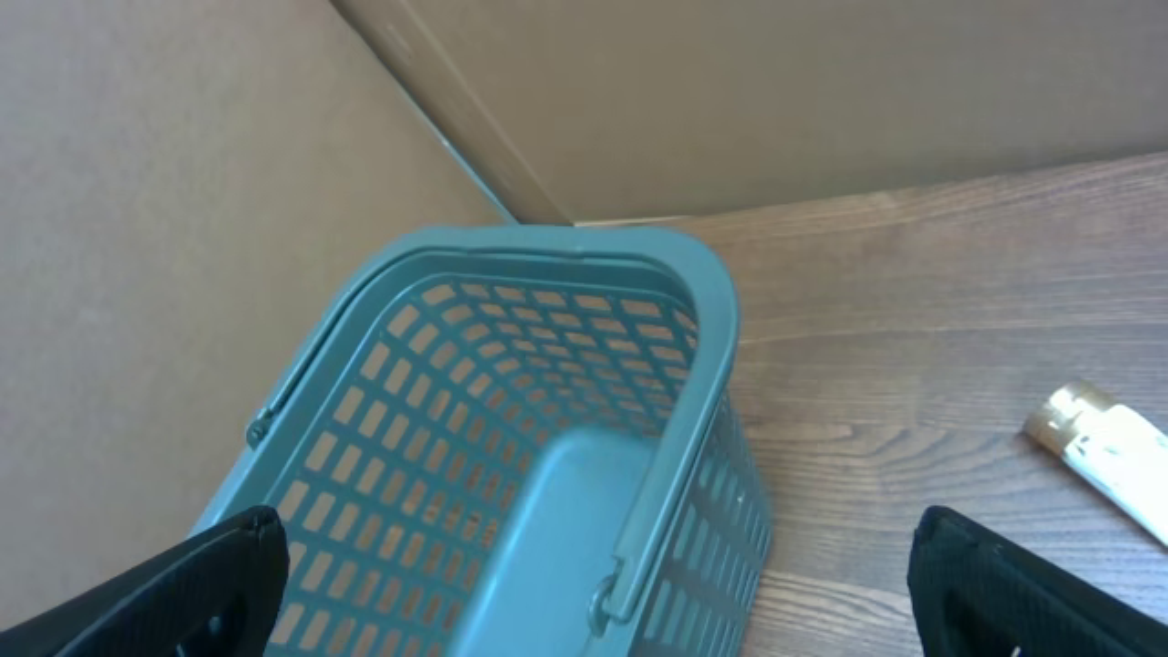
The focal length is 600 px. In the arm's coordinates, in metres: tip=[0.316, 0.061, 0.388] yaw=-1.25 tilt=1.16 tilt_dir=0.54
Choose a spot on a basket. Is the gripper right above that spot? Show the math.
Basket: pixel (497, 462)
Going straight down, the gripper lands: below the image
Offset right in the image ≈ -0.246 m
Offset up in the image ≈ 0.196 m
Image right, in the arm's axes = (cos(yaw), sin(yaw)) = (cos(-1.25), sin(-1.25)) = (0.315, -0.949)
Image up, in the arm's axes = (-sin(yaw), cos(yaw)) = (0.949, 0.315)
Move = offset right × image right + offset up × image up = -0.246 × (0.315, -0.949) + 0.196 × (0.949, 0.315) = (0.109, 0.295) m
Goal = tip + move = (0.316, 0.061) + (0.109, 0.295) = (0.425, 0.356) m
Length of the move = √(0.109² + 0.295²) = 0.314 m
Lined up (within 0.02 m)? 0.314 ≥ 0.02, so no
